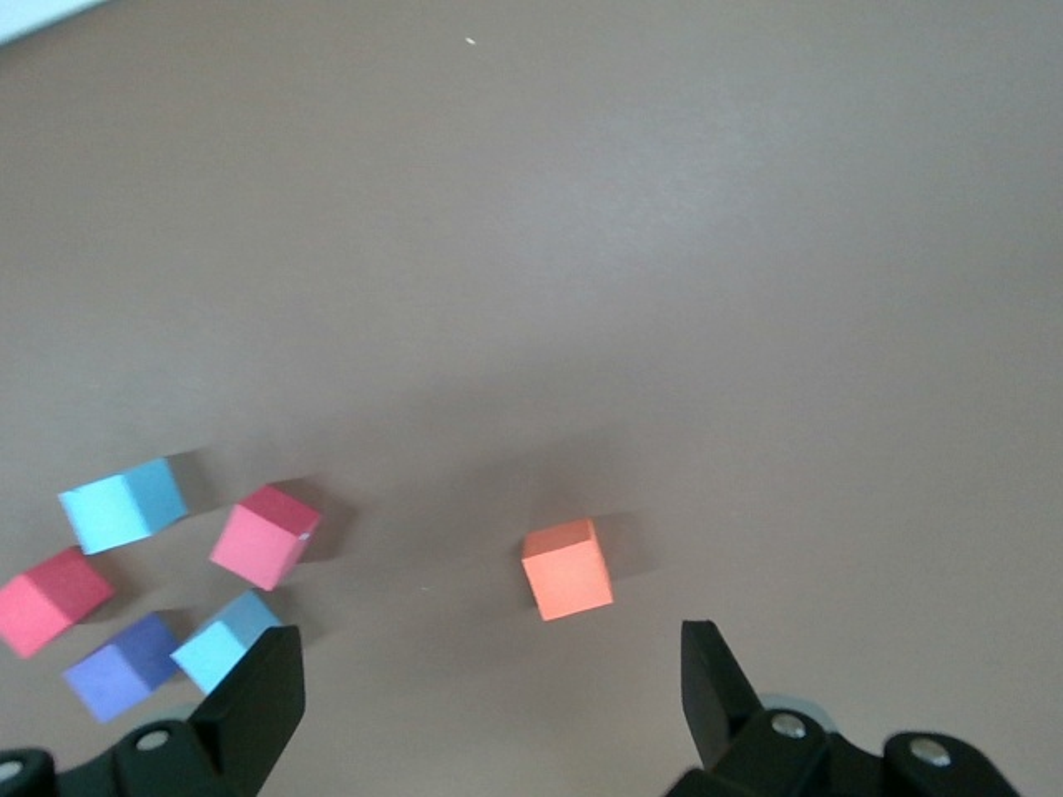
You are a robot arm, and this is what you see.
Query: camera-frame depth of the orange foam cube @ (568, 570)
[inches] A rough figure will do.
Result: Somewhere near 21 inches.
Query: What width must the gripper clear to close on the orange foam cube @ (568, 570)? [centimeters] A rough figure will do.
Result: Around 7 centimeters, I'd say.
